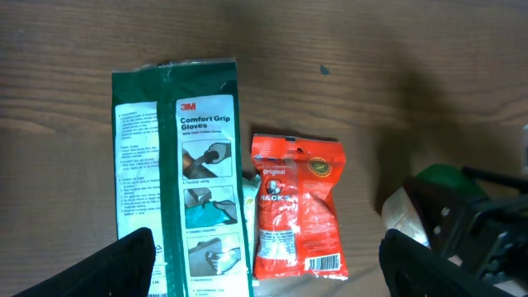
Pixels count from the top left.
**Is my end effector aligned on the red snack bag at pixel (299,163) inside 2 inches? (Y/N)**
N

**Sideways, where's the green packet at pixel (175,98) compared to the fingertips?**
3.8 inches to the left

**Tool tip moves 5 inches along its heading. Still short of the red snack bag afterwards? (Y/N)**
Y

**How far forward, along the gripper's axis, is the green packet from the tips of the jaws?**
8.1 inches

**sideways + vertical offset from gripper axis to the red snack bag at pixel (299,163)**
1.5 inches to the right; 3.0 inches down

